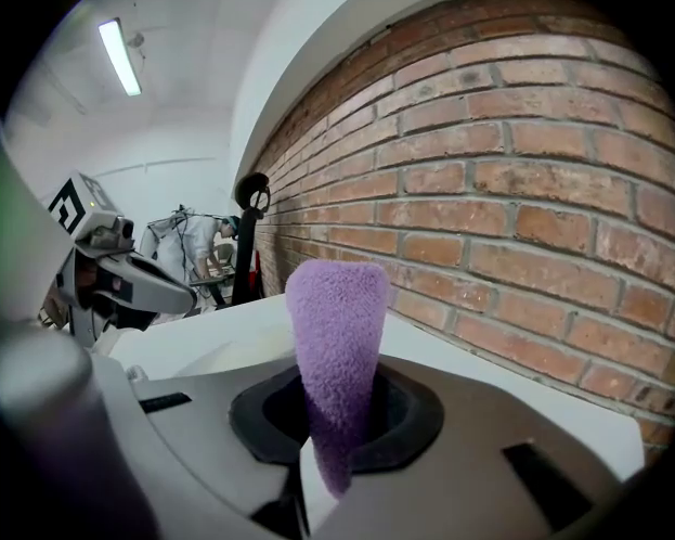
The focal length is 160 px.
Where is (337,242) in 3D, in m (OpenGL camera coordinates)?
(0.000, 0.079, -0.463)

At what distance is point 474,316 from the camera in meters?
0.21

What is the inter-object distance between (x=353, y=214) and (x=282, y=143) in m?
0.66

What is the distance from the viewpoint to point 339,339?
0.192ft

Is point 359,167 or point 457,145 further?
point 359,167

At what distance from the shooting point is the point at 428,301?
0.902 feet

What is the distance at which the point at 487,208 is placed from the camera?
17.4 centimetres

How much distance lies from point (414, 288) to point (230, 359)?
0.35 metres

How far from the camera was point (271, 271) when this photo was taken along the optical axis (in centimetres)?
115.8

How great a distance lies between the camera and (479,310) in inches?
8.01

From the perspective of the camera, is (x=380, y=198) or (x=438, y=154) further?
(x=380, y=198)

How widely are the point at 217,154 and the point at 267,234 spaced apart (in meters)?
2.49

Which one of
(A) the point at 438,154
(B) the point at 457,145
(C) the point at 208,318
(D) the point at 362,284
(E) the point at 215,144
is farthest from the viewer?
(E) the point at 215,144

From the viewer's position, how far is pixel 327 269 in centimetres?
6.6

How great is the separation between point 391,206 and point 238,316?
1.344ft

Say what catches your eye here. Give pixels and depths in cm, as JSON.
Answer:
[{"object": "cloth", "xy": [338, 341], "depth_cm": 5.8}]

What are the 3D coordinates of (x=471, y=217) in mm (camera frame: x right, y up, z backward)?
(197, 78, -194)

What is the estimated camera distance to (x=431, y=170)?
8.86 inches
